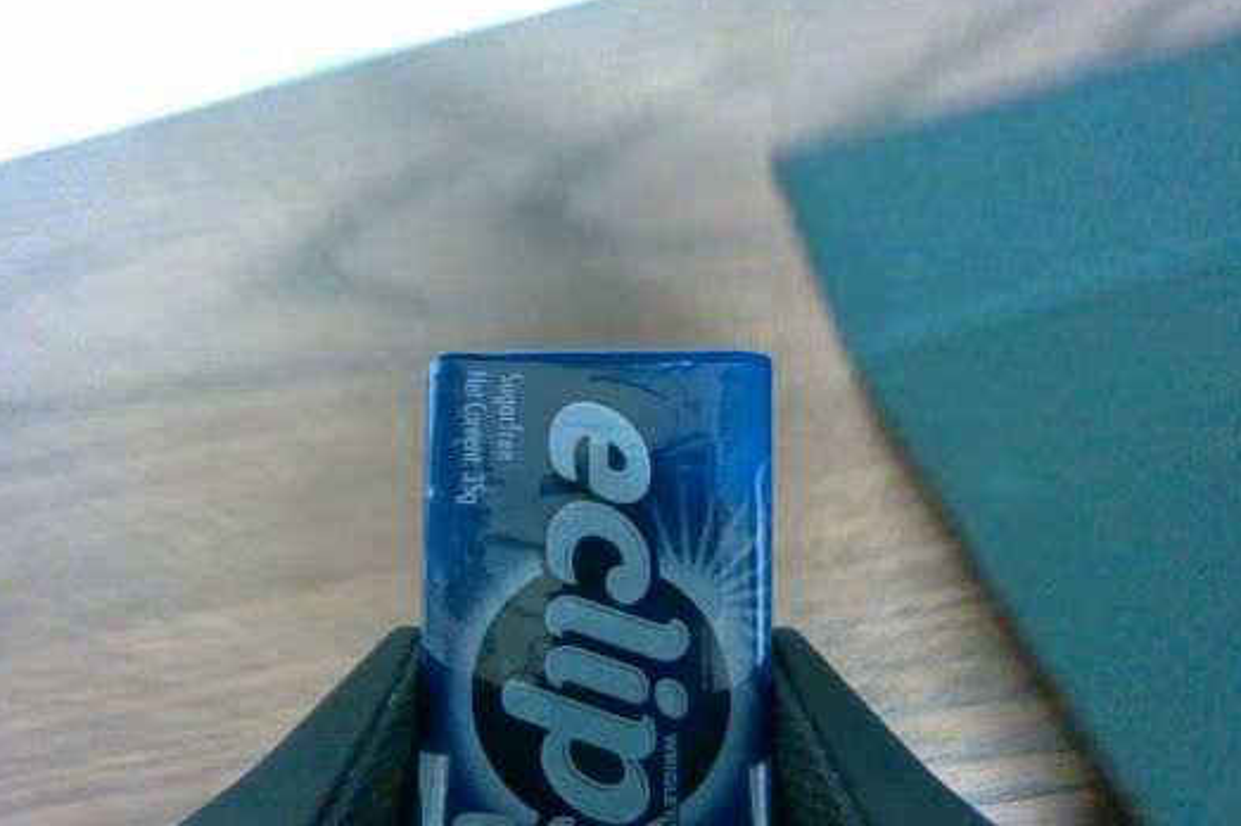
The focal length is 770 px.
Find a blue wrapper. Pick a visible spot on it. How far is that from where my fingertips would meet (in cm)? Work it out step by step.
Where the fingertips would meet: pixel (580, 672), depth ≈ 9.5 cm
Blue wrapper: pixel (594, 696), depth ≈ 7.6 cm
Forward = object depth − fingertip depth = 7.6 − 9.5 = -1.9 cm
Right of the fingertips ≈ 0.2 cm
Down from the fingertips ≈ -0.4 cm
Total distance = √(forward² + right² + down²) = √((-1.9)² + 0.2² + (-0.4)²) = 2.0 cm
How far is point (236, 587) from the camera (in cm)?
23.1
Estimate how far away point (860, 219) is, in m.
0.248
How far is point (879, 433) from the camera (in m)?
0.224
